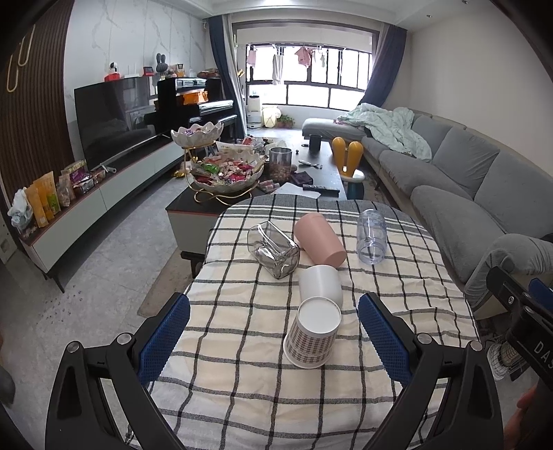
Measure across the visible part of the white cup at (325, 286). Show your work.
True span ≈ 6.6 cm
Edges: (299, 286), (341, 286)
Span in pixels = 341 − 299 = 42 px
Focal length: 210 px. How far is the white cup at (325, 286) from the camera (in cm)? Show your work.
Depth = focal length × true span ÷ span in pixels = 210 × 6.6 ÷ 42 = 33.0 cm
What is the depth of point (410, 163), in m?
1.298
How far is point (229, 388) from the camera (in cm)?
22.4
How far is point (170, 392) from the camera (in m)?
0.203
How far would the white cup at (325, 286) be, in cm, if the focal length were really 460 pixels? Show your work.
Depth = focal length × true span ÷ span in pixels = 460 × 6.6 ÷ 42 = 72.3 cm
